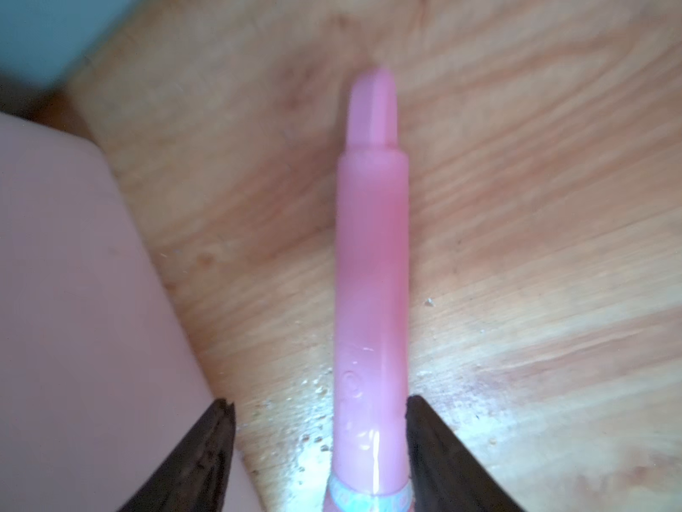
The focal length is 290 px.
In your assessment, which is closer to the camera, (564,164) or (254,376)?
(564,164)

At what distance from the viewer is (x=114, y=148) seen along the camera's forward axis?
0.166m

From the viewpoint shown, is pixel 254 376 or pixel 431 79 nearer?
pixel 431 79

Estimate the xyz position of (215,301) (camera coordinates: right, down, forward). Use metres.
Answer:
(-0.074, 0.025, 0.163)

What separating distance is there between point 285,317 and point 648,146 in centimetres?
17.8

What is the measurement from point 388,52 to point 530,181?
0.087 metres

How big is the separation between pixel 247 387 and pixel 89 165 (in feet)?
0.498

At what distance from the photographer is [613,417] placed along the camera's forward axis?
139mm

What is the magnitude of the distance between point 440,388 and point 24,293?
0.186 meters

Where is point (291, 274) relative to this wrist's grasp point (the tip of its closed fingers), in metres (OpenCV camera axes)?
(-0.021, -0.040, 0.059)

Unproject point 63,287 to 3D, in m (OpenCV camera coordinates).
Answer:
(-0.123, 0.013, 0.118)

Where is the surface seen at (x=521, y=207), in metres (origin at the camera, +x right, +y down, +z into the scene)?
(0.082, -0.021, 0.137)

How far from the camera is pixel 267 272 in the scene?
157 mm

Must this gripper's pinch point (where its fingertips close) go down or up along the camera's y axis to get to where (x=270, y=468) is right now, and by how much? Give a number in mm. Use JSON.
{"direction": "down", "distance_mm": 65}

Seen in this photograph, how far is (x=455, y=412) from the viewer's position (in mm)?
148

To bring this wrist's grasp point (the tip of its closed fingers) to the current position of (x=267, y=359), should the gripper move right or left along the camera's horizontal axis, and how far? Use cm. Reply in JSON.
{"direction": "left", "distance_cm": 3.6}

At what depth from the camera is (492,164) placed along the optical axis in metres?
0.138

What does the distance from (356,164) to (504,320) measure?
0.319 ft

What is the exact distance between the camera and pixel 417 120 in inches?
5.53

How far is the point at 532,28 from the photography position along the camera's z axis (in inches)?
5.16

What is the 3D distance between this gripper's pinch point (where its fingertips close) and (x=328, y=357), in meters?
0.059

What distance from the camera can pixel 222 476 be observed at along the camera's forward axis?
8.5 cm

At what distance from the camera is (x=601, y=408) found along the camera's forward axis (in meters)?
0.139

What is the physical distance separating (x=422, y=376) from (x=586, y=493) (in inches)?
3.35

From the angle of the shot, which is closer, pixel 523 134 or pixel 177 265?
pixel 523 134
